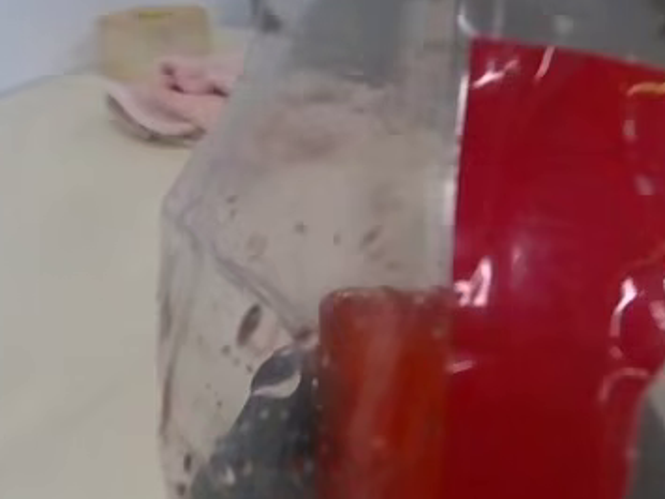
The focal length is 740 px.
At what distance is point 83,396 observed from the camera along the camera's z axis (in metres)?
0.28

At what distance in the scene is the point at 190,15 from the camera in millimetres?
682

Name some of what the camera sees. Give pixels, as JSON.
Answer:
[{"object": "bottle", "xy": [495, 342]}]

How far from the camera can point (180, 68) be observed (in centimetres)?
52.8

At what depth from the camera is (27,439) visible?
26.4cm

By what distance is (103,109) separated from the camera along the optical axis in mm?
597
